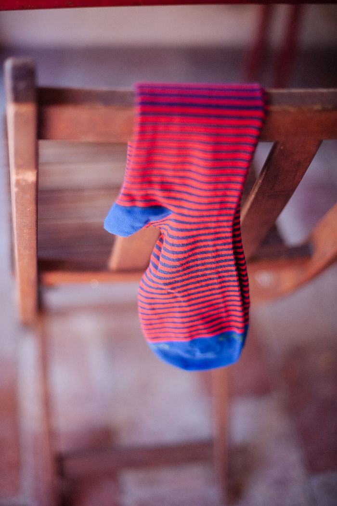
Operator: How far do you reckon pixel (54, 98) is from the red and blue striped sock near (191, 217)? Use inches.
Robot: 5.5 in
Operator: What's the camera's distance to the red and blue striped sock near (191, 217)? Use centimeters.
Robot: 53.8 cm
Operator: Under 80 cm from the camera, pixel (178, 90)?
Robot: yes
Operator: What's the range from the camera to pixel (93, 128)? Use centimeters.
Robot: 48.7 cm
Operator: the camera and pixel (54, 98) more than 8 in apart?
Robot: yes
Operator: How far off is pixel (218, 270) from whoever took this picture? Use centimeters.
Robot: 58.9 cm
